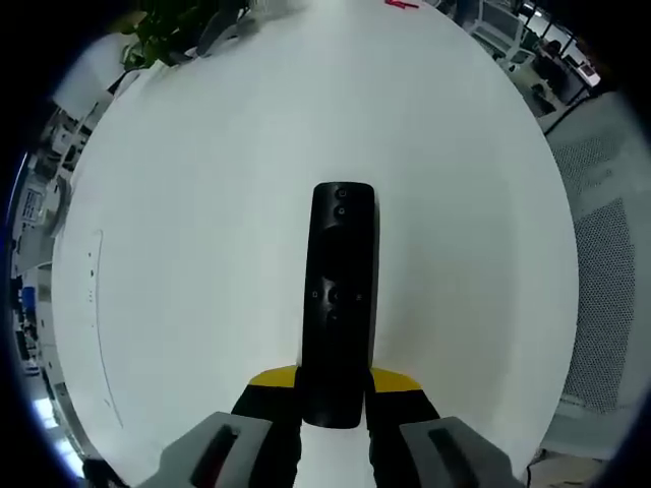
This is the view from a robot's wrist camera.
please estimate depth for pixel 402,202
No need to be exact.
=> approx. 14 centimetres
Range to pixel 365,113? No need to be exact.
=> approx. 15 centimetres
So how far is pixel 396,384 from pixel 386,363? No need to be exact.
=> approx. 4 centimetres
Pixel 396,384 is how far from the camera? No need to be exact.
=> approx. 8 centimetres
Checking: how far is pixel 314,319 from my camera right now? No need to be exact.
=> approx. 11 centimetres
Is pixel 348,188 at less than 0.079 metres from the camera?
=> no
